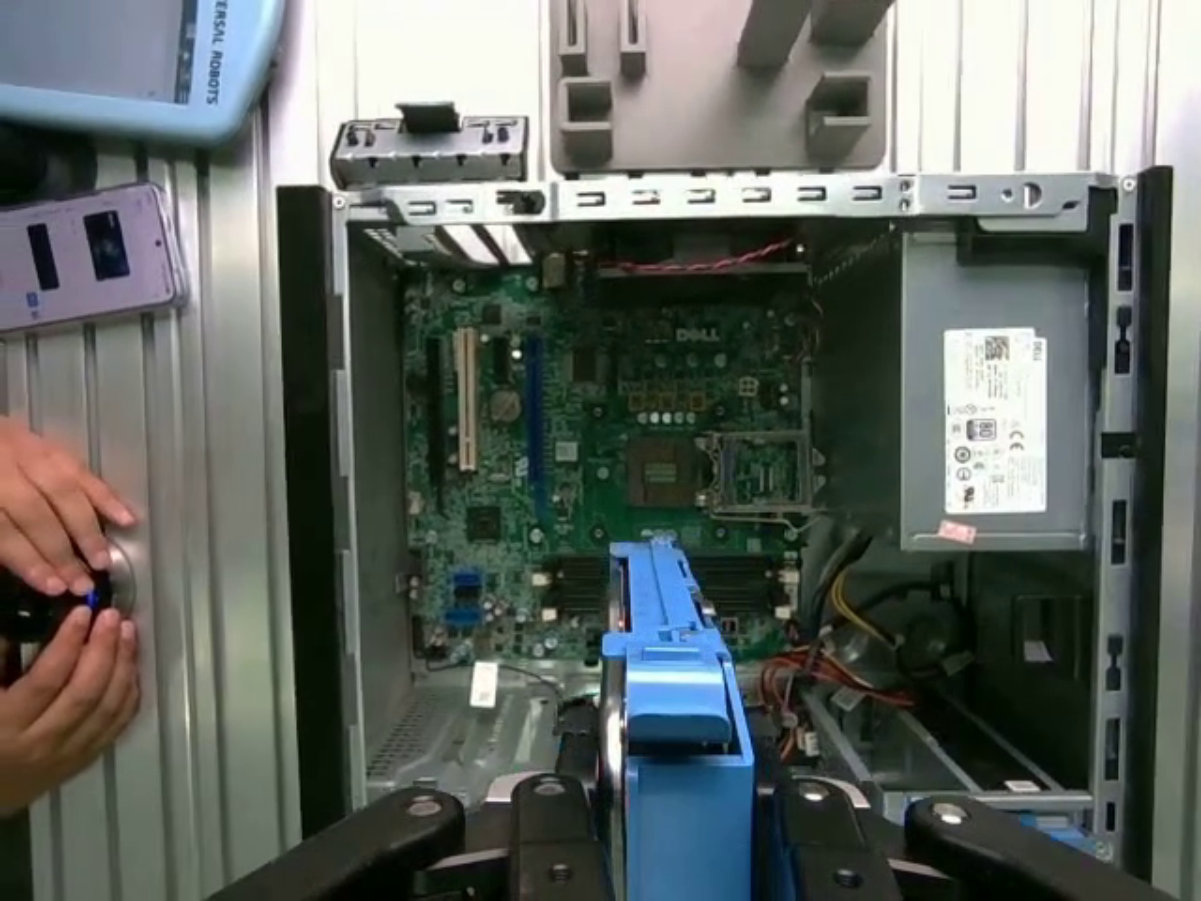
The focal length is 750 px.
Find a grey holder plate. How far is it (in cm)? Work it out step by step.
Pixel: (652, 94)
Endpoints: (554, 86), (886, 86)
Apparent span = 886 - 554 = 332 px
Actual span ~ 20.6 cm
Distance = focal length * actual span / apparent span = 750 * 20.6 / 332 = 46.5 cm
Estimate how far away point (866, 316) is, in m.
0.355
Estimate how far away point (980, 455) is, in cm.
31.3
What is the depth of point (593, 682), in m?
0.467
